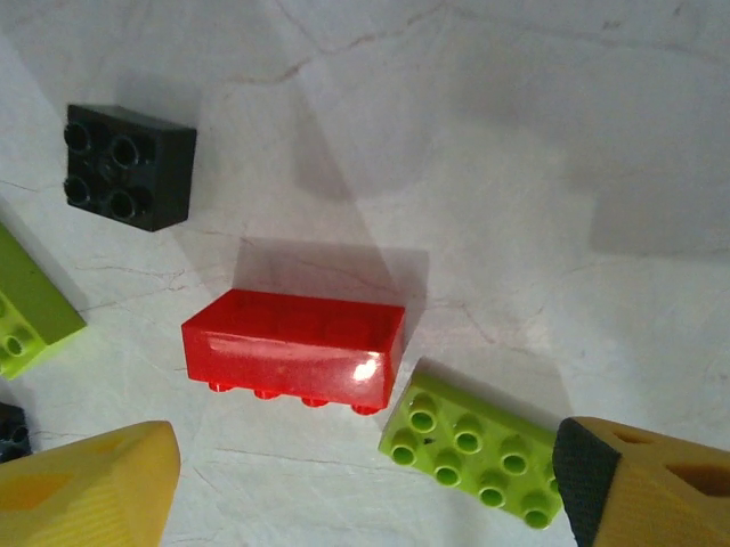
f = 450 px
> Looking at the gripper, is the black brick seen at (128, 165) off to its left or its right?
Left.
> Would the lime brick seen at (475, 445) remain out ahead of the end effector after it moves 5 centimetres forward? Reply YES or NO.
NO.
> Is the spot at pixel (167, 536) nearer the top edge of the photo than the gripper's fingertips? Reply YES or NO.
NO.
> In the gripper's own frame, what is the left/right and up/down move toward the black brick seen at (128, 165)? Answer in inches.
2.7 inches to the left; 1.7 inches up.
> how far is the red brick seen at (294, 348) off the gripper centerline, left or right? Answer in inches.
0.8 inches to the left.
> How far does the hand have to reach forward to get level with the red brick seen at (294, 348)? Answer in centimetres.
3.7 centimetres.
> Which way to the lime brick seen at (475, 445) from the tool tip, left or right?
Right.
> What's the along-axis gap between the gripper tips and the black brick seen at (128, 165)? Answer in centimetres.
6.3 centimetres.
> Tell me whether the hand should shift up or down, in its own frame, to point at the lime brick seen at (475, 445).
Down.
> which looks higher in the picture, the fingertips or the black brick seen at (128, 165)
The black brick seen at (128, 165).
